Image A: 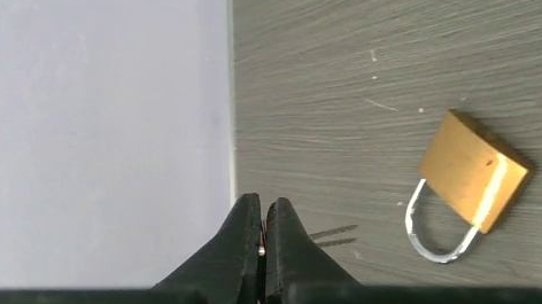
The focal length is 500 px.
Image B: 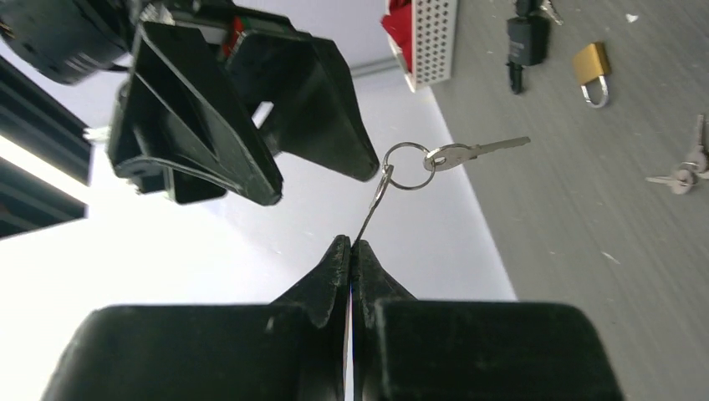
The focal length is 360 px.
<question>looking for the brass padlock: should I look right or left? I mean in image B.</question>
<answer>right</answer>
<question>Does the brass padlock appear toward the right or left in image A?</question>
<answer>right</answer>
